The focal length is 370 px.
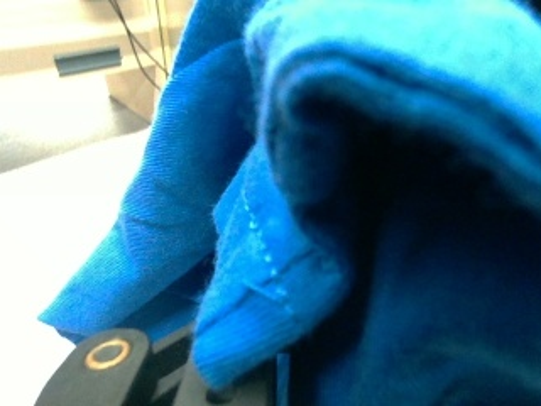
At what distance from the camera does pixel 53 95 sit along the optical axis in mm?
1797

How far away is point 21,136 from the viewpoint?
1.464 m

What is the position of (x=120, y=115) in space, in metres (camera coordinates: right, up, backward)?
(-0.639, 0.375, -1.636)

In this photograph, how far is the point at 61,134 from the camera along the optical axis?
1475 mm

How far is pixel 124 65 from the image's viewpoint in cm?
134.7

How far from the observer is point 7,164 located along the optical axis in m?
1.301

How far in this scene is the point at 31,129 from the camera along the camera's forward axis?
4.946 feet

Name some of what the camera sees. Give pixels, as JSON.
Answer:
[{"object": "cloth", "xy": [452, 210]}]

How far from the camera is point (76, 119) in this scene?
1589mm

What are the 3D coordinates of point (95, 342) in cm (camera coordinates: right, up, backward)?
(-3.2, -2.5, -7.0)

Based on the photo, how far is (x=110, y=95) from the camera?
1846 millimetres
